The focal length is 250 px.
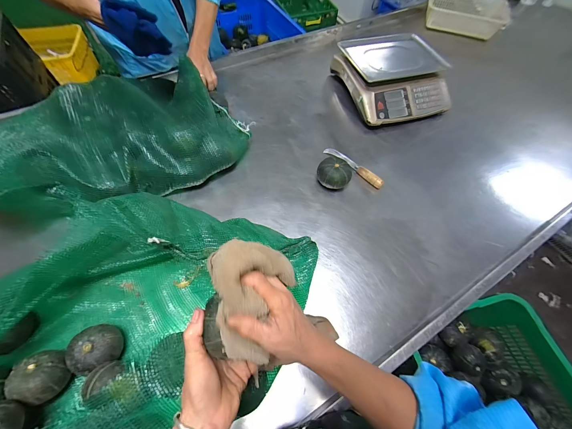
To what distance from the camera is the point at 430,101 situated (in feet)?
2.701

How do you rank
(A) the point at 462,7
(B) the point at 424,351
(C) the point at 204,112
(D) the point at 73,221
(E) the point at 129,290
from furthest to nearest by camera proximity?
1. (A) the point at 462,7
2. (B) the point at 424,351
3. (C) the point at 204,112
4. (E) the point at 129,290
5. (D) the point at 73,221

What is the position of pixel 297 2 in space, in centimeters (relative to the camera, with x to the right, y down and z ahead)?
(10.0, -179.2, 207.3)

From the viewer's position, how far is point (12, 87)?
127.9 centimetres

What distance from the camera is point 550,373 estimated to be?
712 millimetres

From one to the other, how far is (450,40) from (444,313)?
1288 mm

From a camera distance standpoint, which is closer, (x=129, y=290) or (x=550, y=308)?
(x=129, y=290)

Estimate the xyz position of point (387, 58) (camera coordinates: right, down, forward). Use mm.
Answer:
(371, -573, 899)

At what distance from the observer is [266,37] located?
1342mm

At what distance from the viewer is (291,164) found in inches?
29.17

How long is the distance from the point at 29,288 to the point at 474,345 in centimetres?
106.5

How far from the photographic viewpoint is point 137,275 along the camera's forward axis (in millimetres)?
555

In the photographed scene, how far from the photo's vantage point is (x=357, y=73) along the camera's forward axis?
807 millimetres

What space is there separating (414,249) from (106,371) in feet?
2.246

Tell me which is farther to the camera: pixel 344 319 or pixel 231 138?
pixel 231 138

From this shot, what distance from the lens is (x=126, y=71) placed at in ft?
2.644

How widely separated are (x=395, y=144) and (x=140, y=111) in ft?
2.445

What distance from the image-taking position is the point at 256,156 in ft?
2.400

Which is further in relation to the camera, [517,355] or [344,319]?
[517,355]

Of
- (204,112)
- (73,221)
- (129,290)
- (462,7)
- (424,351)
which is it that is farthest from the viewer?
(462,7)

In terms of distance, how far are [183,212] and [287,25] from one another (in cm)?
122.6

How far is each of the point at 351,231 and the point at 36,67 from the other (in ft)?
6.857

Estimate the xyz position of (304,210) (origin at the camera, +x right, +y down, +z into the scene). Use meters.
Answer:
(0.049, -0.010, 0.661)
